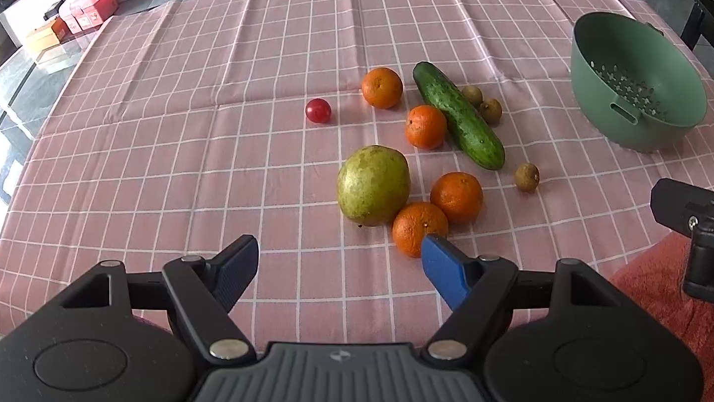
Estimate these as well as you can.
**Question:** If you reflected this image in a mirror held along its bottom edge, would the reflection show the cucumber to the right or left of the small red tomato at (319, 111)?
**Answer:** Right.

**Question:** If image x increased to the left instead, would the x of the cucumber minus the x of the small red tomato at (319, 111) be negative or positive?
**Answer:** Negative.

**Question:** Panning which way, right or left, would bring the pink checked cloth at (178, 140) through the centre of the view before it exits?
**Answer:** Left.

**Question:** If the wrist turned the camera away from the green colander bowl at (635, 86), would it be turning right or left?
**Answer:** Left.

